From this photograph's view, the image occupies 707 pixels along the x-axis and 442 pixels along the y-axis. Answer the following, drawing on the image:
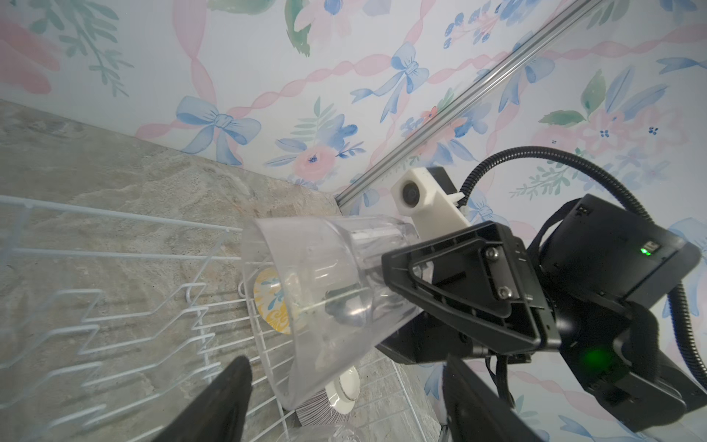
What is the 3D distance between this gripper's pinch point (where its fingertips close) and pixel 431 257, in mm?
72

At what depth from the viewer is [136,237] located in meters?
0.31

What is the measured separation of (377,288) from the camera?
0.13m

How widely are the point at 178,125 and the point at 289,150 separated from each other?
230mm

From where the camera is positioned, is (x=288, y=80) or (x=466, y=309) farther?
(x=288, y=80)

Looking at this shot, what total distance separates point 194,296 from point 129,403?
11.8cm

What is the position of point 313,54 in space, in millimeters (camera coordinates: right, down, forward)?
(-58, -275, 420)

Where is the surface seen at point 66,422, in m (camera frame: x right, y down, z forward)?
(-0.229, 0.148, 0.199)

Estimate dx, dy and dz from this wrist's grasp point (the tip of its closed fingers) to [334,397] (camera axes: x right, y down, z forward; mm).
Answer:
(-17, 163, 238)

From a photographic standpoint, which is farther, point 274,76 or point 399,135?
point 399,135

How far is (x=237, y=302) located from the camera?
0.37m

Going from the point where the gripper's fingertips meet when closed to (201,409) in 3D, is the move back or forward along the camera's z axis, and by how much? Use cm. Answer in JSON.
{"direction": "back", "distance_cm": 2.7}

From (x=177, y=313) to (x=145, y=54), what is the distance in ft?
1.01

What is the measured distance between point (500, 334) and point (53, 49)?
1.600ft

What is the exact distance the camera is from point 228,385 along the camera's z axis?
0.08 meters

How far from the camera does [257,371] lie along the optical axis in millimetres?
342

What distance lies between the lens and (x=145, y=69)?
328mm

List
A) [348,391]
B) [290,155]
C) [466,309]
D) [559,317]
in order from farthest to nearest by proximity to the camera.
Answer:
[290,155]
[348,391]
[559,317]
[466,309]

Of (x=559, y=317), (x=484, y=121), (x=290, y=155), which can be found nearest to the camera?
(x=559, y=317)

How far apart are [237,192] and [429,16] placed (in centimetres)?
48.1

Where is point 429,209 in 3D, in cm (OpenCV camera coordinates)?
(6.9, -1.3, 20.9)

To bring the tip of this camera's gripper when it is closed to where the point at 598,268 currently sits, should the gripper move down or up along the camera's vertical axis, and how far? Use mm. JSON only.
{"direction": "up", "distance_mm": 25}

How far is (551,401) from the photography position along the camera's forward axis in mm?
594

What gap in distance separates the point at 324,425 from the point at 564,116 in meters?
0.81

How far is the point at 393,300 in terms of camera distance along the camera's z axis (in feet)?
0.44

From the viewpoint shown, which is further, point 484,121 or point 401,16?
point 484,121

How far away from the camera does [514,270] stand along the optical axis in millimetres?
134
